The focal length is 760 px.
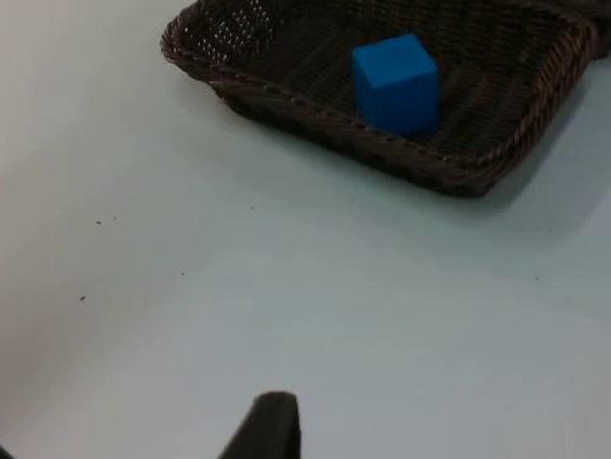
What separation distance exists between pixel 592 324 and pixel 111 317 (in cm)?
29.8

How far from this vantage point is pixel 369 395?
17.18 inches

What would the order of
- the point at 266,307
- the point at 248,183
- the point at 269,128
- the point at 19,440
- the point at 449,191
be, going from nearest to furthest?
the point at 19,440
the point at 266,307
the point at 449,191
the point at 248,183
the point at 269,128

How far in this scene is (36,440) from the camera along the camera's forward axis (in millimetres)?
434

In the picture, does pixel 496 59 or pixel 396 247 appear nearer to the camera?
pixel 396 247

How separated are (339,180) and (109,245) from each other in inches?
6.62

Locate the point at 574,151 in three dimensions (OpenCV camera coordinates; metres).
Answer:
(0.198, -0.057, 0.559)

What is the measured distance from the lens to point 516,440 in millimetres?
411

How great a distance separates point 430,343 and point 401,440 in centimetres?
6.6

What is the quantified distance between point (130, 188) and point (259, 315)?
6.17 inches

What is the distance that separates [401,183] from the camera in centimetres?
54.9

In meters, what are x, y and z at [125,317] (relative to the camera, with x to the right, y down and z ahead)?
(-0.114, 0.056, 0.488)

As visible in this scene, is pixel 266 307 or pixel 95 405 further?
pixel 266 307

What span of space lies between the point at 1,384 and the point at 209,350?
0.122m

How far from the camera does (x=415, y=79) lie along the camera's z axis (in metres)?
0.529

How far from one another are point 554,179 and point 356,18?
0.754ft

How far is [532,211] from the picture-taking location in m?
0.522

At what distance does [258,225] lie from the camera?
20.94 inches

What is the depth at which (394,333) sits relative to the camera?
1.521ft

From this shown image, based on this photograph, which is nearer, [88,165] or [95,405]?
[95,405]

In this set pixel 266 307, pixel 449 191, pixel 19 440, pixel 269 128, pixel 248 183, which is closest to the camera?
pixel 19 440

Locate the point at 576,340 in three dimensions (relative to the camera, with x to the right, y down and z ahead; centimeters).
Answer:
(16.2, 6.6, 45.1)

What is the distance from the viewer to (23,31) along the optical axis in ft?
2.341
